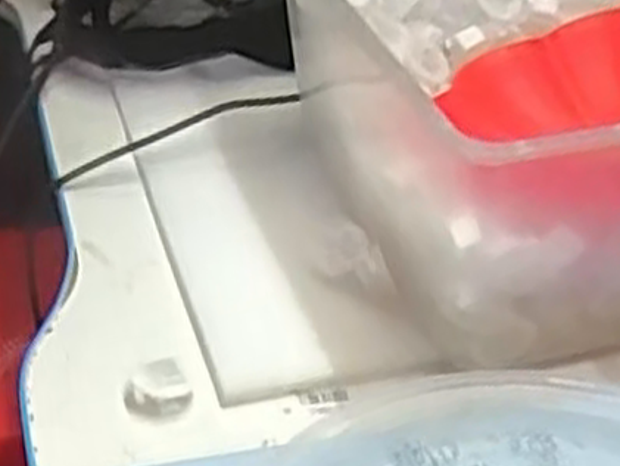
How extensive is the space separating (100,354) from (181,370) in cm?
5.2

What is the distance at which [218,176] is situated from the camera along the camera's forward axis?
71.8 cm

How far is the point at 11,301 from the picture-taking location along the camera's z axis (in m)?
0.89

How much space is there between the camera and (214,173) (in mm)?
718

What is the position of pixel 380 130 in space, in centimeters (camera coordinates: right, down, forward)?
(3.7, -5.5, 62.7)

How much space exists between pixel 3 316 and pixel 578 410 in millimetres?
541

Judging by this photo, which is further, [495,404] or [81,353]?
[81,353]

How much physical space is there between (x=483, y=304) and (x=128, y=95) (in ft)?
1.23

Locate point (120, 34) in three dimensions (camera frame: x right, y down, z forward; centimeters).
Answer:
(-13.6, -14.1, 81.2)

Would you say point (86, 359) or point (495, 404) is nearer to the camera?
point (495, 404)

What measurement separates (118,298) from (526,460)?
0.877 ft

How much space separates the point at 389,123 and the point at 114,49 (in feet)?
0.92

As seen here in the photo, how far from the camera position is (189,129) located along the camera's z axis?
0.73 metres

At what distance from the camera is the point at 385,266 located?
610mm

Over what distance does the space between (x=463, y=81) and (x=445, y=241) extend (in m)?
0.16

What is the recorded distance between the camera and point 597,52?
665mm

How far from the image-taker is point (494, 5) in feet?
2.36

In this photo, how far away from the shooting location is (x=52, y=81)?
82.1 cm

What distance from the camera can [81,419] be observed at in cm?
56.2

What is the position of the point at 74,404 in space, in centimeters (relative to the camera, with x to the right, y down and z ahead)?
(-11.8, 8.6, 56.6)
